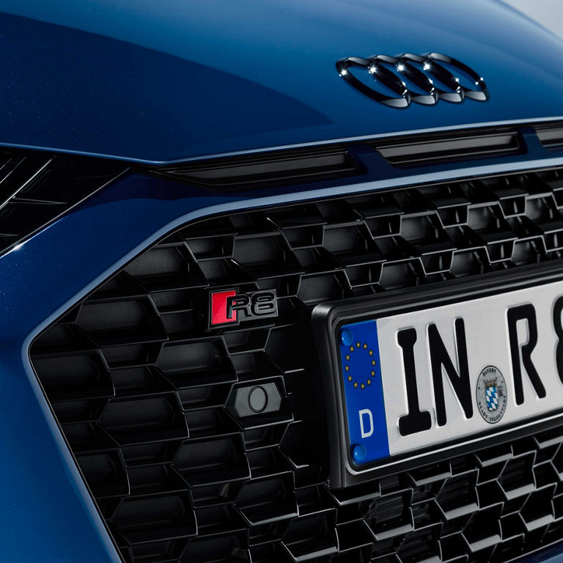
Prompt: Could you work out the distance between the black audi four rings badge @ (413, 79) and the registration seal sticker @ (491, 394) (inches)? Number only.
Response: 11.6

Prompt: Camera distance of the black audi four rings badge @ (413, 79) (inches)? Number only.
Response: 45.2

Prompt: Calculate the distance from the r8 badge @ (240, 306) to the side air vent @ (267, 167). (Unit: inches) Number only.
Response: 4.6

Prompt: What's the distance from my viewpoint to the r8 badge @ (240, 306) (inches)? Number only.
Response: 41.4

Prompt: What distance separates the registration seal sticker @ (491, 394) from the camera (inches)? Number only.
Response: 45.5

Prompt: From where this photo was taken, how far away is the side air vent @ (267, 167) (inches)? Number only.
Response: 41.2

